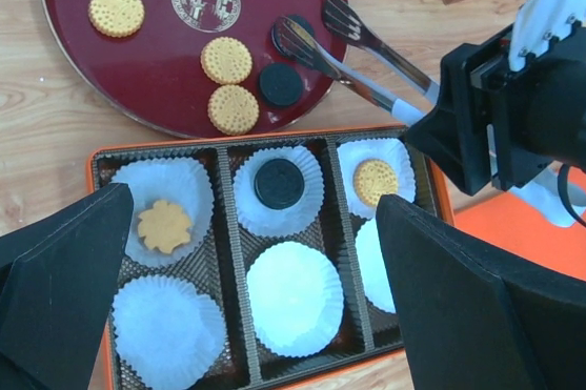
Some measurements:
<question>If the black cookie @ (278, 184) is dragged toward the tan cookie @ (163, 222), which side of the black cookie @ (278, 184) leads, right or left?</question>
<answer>left</answer>
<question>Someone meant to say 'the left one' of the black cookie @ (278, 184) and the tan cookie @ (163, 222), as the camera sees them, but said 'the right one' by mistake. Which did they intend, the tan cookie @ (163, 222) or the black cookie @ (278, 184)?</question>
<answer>the tan cookie</answer>
